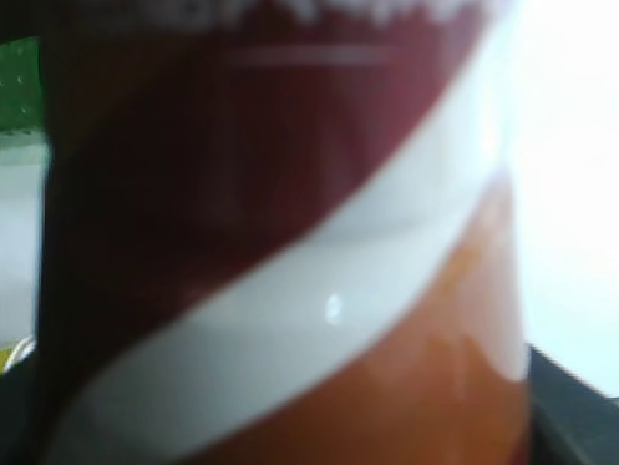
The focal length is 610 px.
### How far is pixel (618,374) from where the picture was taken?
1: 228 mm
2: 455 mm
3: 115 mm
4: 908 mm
2

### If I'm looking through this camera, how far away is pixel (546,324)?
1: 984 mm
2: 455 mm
2

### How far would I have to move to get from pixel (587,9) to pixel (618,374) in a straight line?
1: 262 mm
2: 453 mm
1

